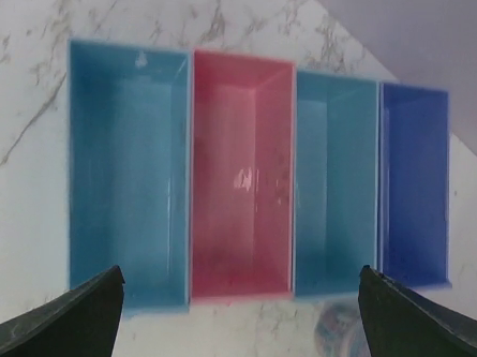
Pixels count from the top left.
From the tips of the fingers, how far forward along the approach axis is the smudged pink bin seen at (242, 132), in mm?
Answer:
About 209 millimeters
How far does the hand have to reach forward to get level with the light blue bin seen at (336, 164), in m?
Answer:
About 0.201 meters
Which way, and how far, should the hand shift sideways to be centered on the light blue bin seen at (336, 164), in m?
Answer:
Right by 0.085 meters
